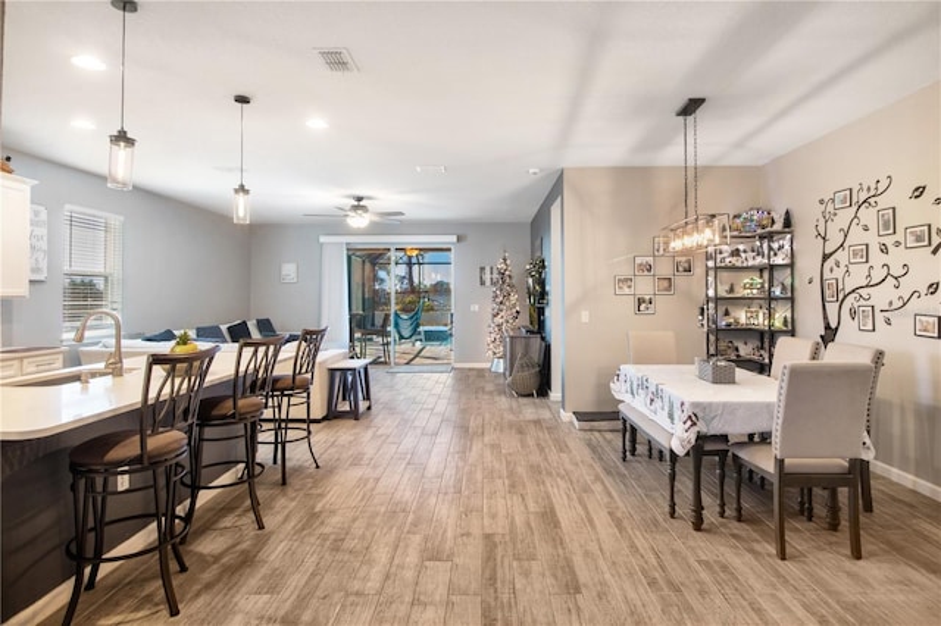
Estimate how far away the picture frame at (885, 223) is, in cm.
366.8
